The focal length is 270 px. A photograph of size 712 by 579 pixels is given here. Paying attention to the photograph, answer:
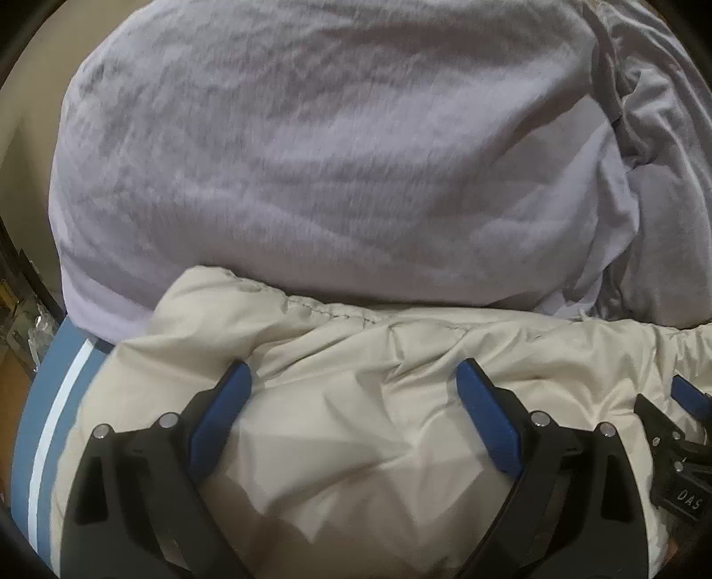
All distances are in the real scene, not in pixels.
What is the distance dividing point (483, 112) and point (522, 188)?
1.27 inches

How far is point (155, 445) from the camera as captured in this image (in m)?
0.053

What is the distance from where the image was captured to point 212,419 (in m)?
0.074

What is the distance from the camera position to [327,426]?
89mm

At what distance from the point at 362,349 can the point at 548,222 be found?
0.308 ft

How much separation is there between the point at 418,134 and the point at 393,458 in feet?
0.350

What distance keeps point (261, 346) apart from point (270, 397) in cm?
2.3

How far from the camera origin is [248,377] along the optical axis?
0.340 feet

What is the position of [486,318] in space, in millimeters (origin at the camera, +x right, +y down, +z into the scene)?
(64, 13, 122)

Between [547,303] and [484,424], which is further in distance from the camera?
[547,303]

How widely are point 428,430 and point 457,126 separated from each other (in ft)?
0.347

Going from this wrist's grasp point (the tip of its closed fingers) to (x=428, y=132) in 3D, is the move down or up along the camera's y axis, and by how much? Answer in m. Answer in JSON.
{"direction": "up", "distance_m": 0.078}

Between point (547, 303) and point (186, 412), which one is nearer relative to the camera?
point (186, 412)

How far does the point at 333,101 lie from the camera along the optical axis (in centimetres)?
6.3

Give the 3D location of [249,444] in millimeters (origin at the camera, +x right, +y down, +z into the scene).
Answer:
(-38, 56, 83)

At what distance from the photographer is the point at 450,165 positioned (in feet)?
0.230

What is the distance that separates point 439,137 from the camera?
0.065 meters

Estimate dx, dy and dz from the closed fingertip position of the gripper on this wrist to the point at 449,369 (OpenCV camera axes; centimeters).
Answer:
(4.2, -0.1, -2.0)

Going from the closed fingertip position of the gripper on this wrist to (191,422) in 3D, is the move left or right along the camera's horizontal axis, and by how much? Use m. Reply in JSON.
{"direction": "left", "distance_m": 0.051}

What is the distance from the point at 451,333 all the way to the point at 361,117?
94 millimetres

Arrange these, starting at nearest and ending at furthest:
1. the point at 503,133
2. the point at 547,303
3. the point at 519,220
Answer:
the point at 503,133 → the point at 519,220 → the point at 547,303

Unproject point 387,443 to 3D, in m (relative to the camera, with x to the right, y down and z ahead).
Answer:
(0.012, 0.057, 0.090)

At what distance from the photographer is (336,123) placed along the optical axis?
0.066 meters

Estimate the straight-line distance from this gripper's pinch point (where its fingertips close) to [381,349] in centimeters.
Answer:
2.5

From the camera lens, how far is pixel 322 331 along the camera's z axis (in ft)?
0.374

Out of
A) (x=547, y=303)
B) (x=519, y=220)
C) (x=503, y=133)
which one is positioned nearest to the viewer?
(x=503, y=133)

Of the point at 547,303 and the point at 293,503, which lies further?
the point at 547,303
